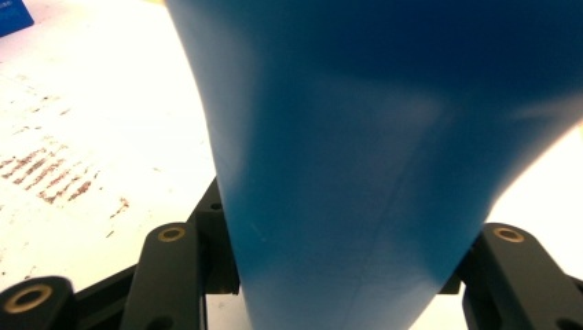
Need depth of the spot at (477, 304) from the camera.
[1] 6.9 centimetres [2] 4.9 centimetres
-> 1
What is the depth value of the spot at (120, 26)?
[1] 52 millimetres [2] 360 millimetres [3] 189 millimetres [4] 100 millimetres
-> 2
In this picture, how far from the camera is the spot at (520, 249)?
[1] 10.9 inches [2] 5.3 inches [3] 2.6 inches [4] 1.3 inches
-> 3
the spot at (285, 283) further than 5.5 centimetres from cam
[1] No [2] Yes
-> 2
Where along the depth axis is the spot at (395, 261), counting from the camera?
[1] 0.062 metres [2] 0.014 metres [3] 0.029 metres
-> 1
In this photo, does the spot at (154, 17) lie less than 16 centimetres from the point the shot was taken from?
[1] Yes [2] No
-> 2
